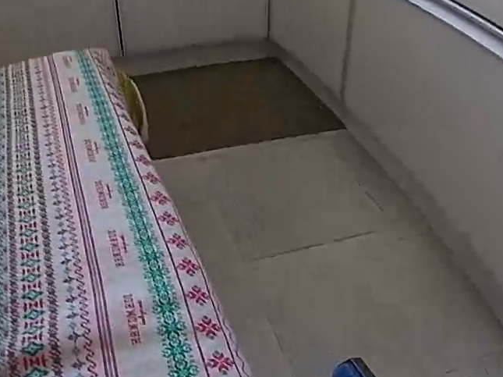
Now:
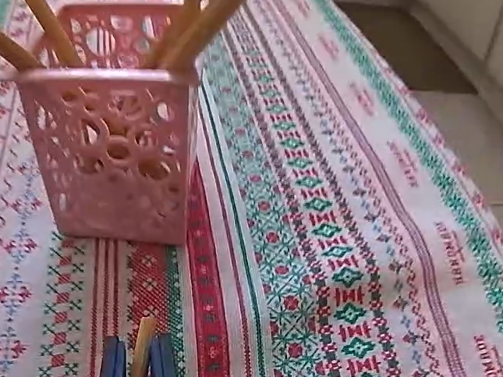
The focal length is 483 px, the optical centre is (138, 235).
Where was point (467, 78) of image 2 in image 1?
[335, 114]
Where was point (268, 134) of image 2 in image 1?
[14, 242]
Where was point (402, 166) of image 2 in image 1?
[114, 250]
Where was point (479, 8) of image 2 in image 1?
[329, 46]
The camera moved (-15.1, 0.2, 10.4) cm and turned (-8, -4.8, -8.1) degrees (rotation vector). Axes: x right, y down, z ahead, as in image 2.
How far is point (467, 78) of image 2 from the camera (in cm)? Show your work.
Same point in image 1: (335, 114)
Lens distortion: too large to triangulate
Depth ≈ 85.4 cm
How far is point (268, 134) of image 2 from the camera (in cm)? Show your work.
Same point in image 1: (14, 242)
Lens distortion: too large to triangulate
Depth ≈ 29.6 cm
